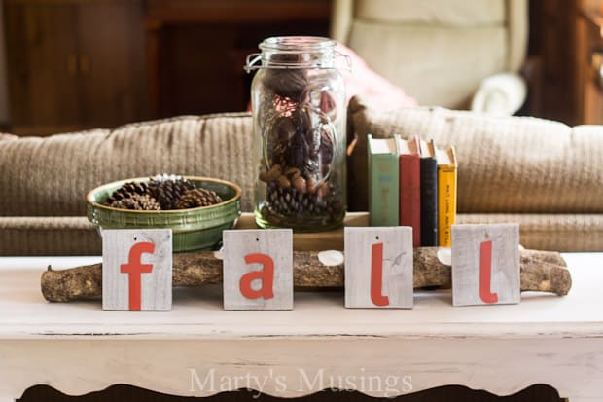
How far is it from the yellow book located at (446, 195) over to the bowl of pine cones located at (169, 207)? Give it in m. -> 0.40 meters.
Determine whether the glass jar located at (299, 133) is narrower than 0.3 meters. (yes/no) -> Yes.
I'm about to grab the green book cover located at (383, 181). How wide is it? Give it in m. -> 0.04 meters.
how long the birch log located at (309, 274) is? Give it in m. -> 0.73 meters.
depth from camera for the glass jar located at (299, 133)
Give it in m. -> 2.06 meters.
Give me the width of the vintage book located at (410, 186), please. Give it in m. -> 0.03 meters.
